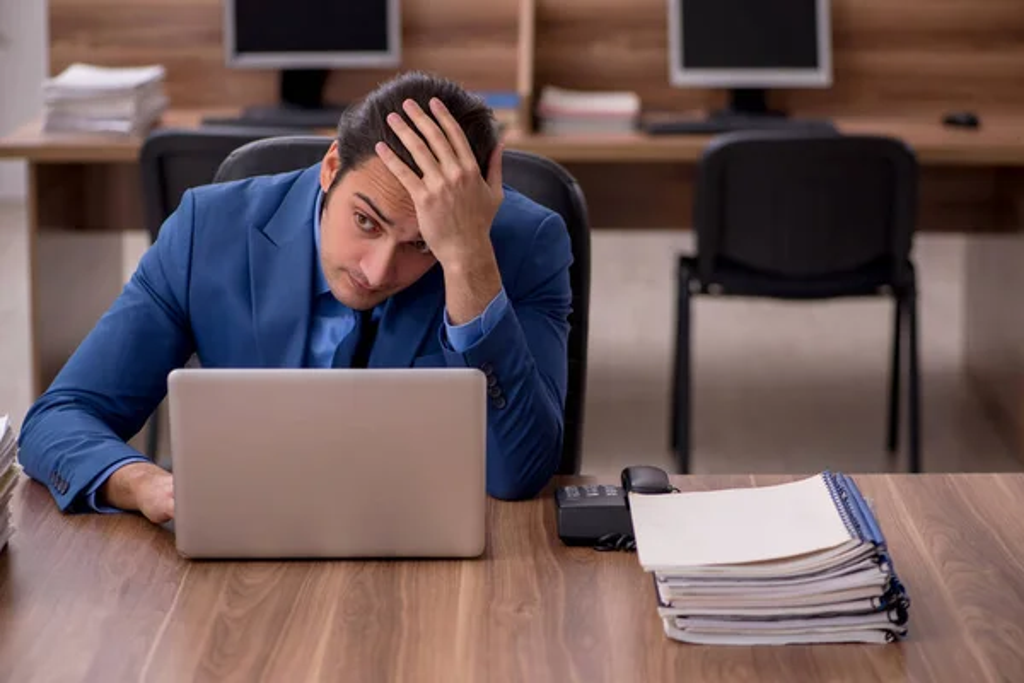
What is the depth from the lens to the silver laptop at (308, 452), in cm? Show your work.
Opposite edges: (172, 462), (486, 462)
True size across the view ~ 27.6 cm
Size in the image = 486 - 172 = 314 px
Focal length ~ 1630 px
Depth = focal length * true size / size in the image = 1630 * 27.6 / 314 = 143.3 cm
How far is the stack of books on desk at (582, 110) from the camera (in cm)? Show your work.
Opposite edges: (537, 109), (641, 109)
True size across the view ~ 24.3 cm
Size in the image = 641 - 537 = 104 px
Depth = focal length * true size / size in the image = 1630 * 24.3 / 104 = 380.9 cm
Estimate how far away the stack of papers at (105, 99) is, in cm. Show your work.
Opposite edges: (44, 98), (167, 100)
True size across the view ~ 28.0 cm
Size in the image = sqrt((167 - 44)**2 + (100 - 98)**2) = 123 px
Depth = focal length * true size / size in the image = 1630 * 28.0 / 123 = 371.1 cm
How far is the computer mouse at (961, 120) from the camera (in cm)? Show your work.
Opposite edges: (941, 121), (980, 121)
True size across the view ~ 9.3 cm
Size in the image = 980 - 941 = 39 px
Depth = focal length * true size / size in the image = 1630 * 9.3 / 39 = 388.7 cm
